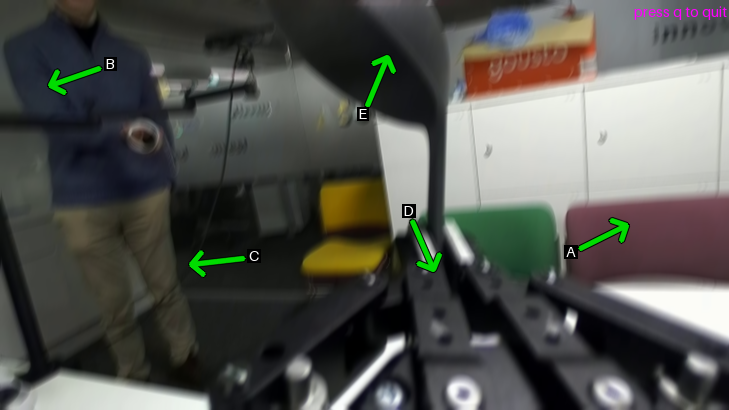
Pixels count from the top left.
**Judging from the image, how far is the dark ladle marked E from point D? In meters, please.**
~0.08m

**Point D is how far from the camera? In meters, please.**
Roughly 0.12m from the viewpoint.

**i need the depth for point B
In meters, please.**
Estimated at 1.39m.

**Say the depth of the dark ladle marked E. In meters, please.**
0.14m from the camera.

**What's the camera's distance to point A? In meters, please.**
The depth is 1.21m.

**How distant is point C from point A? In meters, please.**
I get 3.61m.

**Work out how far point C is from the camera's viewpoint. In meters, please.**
The depth is 3.79m.

